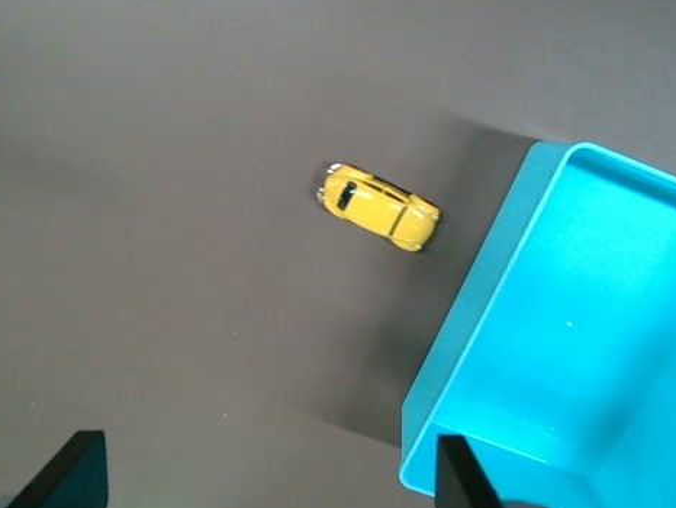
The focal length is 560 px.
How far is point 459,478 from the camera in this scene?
4.96 inches

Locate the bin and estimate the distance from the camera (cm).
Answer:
[601,343], 55.6 cm

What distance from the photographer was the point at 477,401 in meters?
0.579

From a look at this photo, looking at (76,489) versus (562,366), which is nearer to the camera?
(76,489)

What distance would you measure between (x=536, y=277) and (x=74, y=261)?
0.446 meters

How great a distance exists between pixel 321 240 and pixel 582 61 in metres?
0.273

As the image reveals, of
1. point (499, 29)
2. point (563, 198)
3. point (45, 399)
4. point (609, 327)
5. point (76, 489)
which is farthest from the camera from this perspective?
point (45, 399)

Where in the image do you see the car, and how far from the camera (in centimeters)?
[379, 208], 49.2 centimeters

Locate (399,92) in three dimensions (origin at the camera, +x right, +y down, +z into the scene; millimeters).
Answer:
(53, -141, 488)

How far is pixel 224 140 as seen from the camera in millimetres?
502

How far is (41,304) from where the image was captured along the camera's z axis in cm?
55.6

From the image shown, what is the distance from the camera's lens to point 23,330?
22.28 inches

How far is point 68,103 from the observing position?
49.3 cm

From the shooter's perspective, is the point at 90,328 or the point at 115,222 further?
the point at 90,328

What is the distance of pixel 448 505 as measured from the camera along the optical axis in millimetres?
135

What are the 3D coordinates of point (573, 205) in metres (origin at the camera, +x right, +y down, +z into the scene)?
(0.212, -0.044, 0.514)

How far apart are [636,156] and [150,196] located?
0.441m

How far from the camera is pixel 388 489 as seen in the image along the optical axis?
61.9 cm

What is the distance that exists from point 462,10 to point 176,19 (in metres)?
0.242
